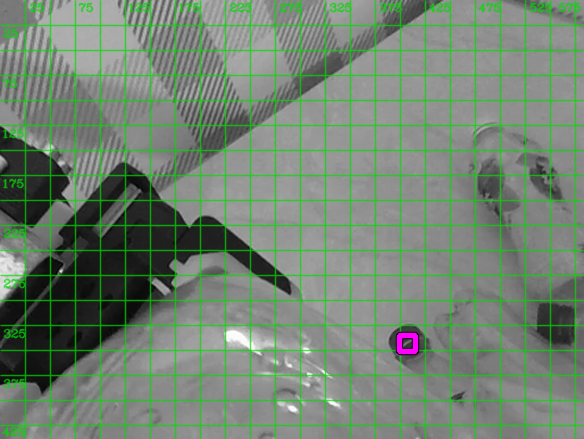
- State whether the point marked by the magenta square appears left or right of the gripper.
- right
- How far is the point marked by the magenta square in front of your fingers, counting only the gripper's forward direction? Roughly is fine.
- 28cm
